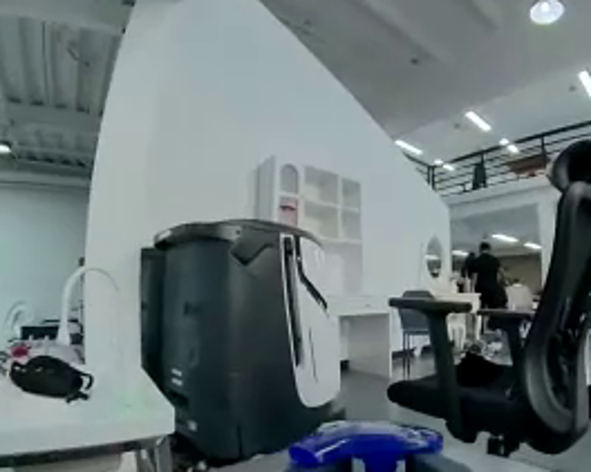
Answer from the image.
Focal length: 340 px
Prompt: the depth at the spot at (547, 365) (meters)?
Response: 0.638 m

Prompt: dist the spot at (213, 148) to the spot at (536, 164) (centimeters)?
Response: 546.4 cm

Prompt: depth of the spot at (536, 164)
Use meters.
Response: 5.067 m

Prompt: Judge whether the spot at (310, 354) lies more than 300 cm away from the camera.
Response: no

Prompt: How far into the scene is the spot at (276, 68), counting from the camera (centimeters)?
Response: 326.8 cm

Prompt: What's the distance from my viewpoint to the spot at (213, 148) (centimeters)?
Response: 272.2 cm

